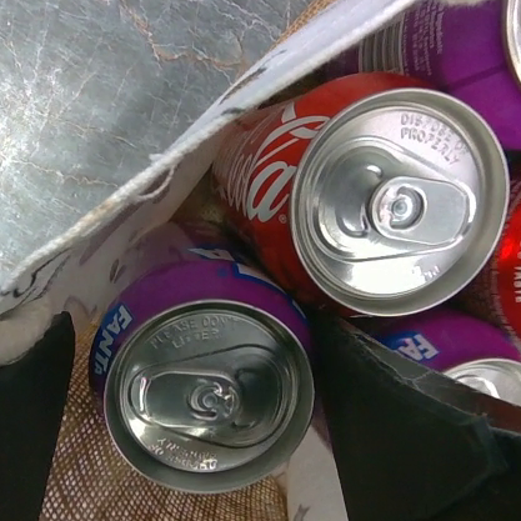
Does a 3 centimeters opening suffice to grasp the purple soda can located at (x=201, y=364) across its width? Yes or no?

No.

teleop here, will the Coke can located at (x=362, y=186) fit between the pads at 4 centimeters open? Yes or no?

No.

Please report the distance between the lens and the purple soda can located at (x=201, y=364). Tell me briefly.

Maybe 11.8 centimeters.

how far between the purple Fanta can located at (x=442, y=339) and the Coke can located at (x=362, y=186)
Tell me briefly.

Looks like 5.0 centimeters.

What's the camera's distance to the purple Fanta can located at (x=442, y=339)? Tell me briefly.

Close to 13.1 centimeters.

